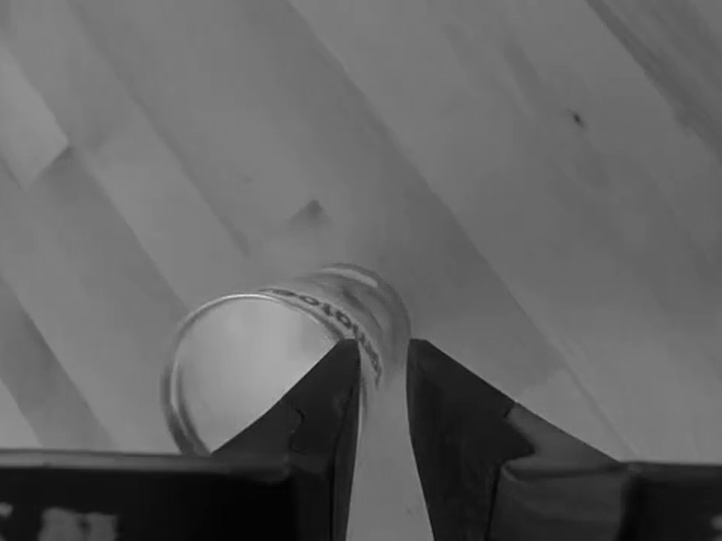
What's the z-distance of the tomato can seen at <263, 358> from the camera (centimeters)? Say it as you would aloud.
fourteen centimetres
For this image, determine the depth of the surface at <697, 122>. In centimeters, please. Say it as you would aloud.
twenty centimetres
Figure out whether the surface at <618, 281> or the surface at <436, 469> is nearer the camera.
the surface at <436, 469>
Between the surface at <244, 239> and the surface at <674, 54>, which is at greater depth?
the surface at <244, 239>
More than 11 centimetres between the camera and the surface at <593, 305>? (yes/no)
yes
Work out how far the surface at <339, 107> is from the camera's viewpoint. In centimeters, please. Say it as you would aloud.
twenty-three centimetres
